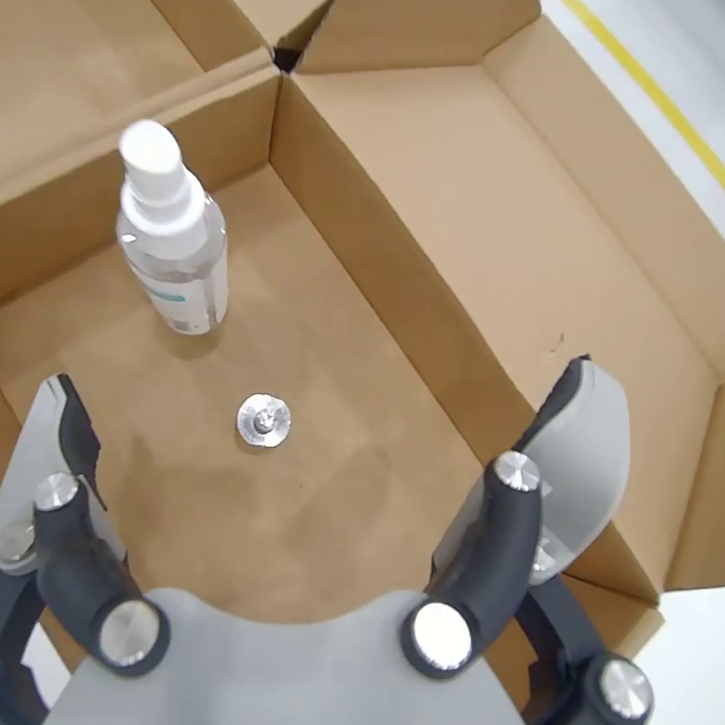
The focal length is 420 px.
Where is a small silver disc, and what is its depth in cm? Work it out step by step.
Pixel: (264, 422)
Endpoints: (236, 421), (291, 421)
Size in the image = 291 - 236 = 55 px
Real size ≈ 3.1 cm
Depth = focal length · real size / size in the image = 420 · 3.1 / 55 = 23.7 cm
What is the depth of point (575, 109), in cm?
30.4
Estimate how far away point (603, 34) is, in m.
1.286
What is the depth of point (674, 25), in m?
1.397
